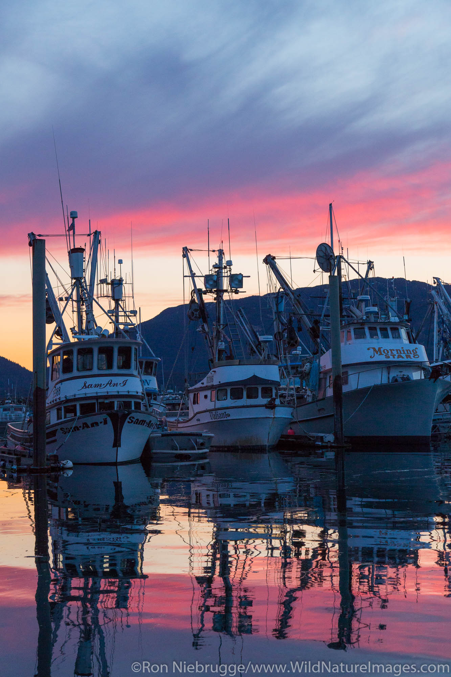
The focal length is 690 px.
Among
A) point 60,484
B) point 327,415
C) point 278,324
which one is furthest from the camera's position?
point 278,324

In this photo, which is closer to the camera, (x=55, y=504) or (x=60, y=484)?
(x=55, y=504)

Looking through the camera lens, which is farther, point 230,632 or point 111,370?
point 111,370

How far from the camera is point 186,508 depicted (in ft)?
57.7

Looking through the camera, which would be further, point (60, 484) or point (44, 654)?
point (60, 484)

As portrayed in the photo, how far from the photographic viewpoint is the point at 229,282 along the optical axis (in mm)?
54094

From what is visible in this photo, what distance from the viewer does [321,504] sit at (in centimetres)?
1761

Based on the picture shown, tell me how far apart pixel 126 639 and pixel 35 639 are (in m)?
0.96

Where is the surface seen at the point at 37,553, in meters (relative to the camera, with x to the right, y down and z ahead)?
(-3.21, 3.66, 11.80)

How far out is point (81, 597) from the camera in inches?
345

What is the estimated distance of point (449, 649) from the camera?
6.65 metres

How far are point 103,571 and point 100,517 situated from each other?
5.87 m

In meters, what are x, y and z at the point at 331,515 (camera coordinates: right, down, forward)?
(2.38, 3.97, 15.59)

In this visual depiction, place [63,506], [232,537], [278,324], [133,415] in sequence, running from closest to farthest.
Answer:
[232,537] < [63,506] < [133,415] < [278,324]

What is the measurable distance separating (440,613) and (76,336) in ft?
97.1

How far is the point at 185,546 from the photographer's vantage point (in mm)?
12125

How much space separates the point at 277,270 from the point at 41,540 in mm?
49627

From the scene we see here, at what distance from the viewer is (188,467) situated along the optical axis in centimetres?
3306

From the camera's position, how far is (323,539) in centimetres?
1245

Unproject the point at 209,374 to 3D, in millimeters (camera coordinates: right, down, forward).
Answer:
(-1104, 2473, 47156)

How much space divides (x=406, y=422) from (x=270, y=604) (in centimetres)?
3908

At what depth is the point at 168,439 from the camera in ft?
123

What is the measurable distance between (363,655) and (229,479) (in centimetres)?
1944
